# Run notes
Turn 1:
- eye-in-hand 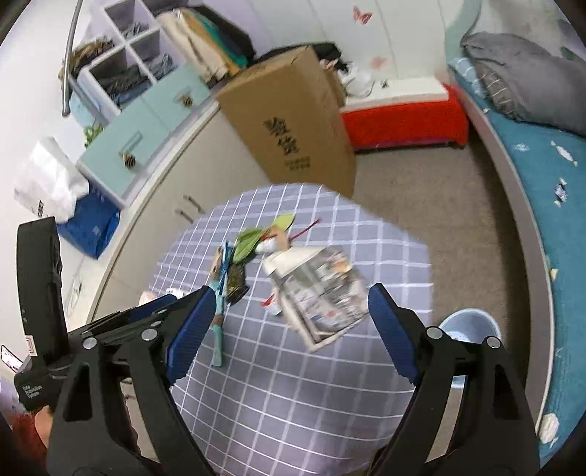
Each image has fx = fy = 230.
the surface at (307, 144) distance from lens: 105.2 cm
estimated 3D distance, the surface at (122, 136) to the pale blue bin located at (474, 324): 144.5 cm
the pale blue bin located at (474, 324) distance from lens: 55.4 cm
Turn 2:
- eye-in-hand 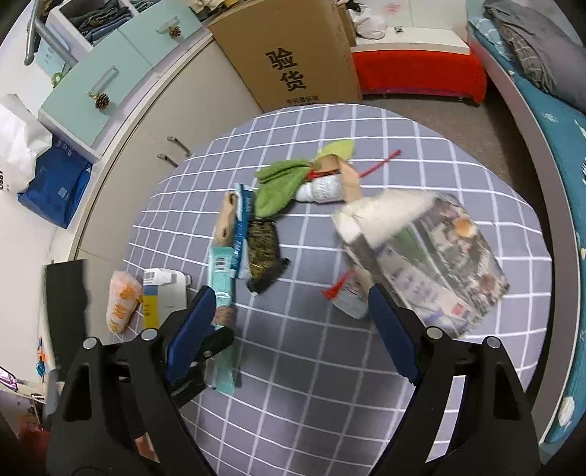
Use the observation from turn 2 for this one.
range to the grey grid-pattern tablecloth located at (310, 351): 18.2 cm
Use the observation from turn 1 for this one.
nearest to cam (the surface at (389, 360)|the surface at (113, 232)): the surface at (389, 360)
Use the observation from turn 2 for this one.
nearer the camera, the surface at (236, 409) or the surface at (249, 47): the surface at (236, 409)
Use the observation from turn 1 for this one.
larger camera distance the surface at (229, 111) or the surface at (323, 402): the surface at (229, 111)
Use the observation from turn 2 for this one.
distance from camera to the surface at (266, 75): 79.3 cm
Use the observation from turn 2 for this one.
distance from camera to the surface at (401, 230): 15.3 cm
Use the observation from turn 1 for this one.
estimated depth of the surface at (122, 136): 63.8 cm
